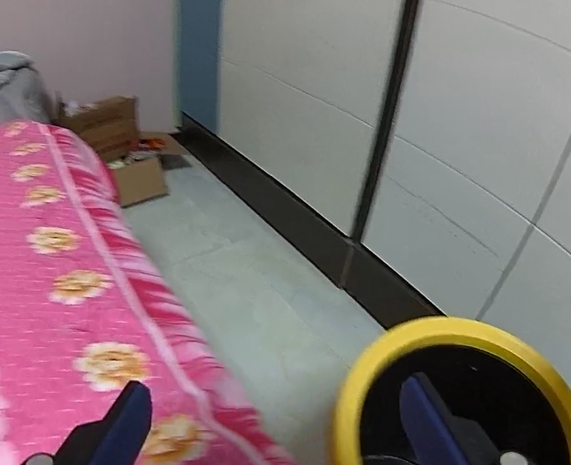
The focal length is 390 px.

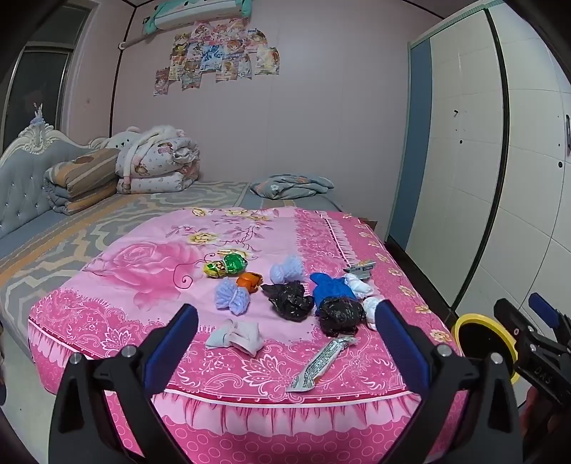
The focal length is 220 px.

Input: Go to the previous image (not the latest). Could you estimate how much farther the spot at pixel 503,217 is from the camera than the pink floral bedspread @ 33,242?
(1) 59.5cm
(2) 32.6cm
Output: 2
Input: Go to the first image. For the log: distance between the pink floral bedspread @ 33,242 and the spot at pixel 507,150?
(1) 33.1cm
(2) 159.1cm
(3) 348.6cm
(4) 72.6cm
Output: 4
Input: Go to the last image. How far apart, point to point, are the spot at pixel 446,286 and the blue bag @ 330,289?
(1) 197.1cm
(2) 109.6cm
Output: 2
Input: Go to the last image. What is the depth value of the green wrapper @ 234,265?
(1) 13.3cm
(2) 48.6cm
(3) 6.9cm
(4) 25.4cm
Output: 2
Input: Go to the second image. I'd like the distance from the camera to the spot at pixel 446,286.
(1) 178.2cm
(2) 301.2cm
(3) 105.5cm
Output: 3
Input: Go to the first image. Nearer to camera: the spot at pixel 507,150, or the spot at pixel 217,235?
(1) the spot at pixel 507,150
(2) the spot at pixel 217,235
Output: 1
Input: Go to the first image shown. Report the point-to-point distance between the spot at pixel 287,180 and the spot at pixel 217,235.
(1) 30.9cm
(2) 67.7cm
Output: 1
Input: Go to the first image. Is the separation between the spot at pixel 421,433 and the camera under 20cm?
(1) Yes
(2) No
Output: 1
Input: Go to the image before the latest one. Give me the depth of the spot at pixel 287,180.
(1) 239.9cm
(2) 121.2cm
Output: 2
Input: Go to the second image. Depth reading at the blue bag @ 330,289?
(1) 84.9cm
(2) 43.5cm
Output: 2
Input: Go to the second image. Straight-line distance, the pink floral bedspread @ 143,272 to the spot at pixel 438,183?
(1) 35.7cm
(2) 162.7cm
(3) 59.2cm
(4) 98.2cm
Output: 2
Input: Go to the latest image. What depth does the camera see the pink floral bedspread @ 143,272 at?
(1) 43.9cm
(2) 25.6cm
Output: 1
